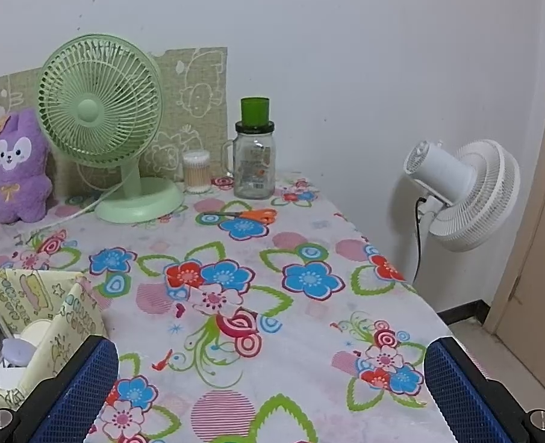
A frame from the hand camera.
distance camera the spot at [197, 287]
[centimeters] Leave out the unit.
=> 45.7
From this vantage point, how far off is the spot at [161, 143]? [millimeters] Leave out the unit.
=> 742
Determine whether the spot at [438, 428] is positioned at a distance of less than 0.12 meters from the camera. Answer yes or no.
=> No
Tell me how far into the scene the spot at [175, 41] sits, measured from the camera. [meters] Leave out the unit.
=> 0.656
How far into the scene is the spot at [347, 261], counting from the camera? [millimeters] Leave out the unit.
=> 516
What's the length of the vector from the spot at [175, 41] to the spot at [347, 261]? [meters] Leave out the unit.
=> 0.529
